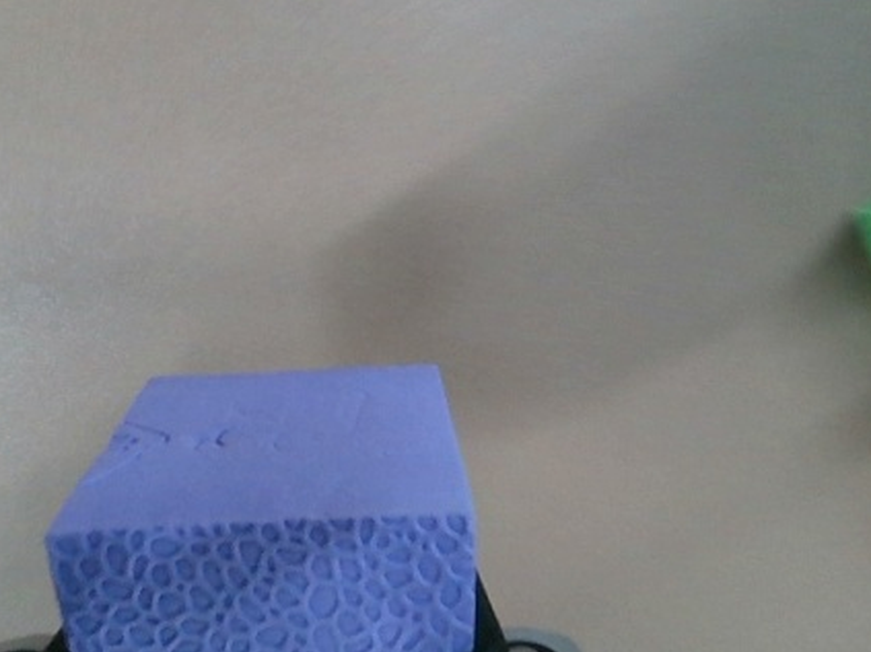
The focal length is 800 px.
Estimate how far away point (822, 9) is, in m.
0.203
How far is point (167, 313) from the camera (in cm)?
22.8
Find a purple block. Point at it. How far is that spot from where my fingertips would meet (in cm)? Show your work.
Where the fingertips would meet: at (292, 583), depth ≈ 16.4 cm
Purple block: at (264, 568), depth ≈ 10.9 cm
Forward = object depth − fingertip depth = 10.9 − 16.4 = -5.5 cm
Right of the fingertips ≈ 0.0 cm
Down from the fingertips ≈ -2.2 cm
Distance = √(forward² + right² + down²) = √((-5.5)² + 0.0² + (-2.2)²) = 5.9 cm
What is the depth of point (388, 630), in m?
0.112
